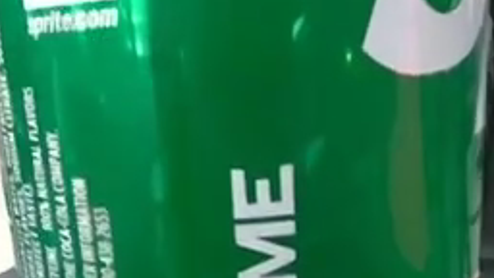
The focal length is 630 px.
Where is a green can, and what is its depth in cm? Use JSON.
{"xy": [246, 168], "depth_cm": 6.5}
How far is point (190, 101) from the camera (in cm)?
6.3
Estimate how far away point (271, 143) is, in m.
0.064
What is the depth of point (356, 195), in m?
0.067
